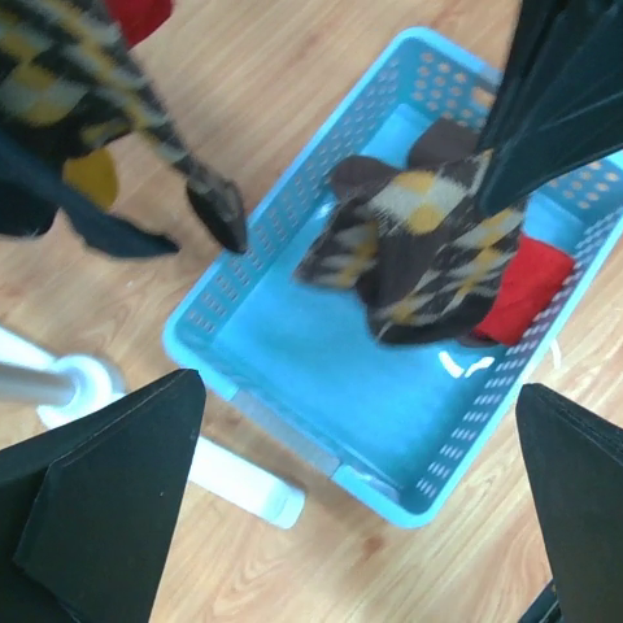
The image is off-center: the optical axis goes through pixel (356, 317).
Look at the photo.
Can you work out the 3D position of the red sock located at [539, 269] relative to the camera? Please use x right, y down, z forward and give the numbers in cm.
(12.8, -3.4, 39.3)
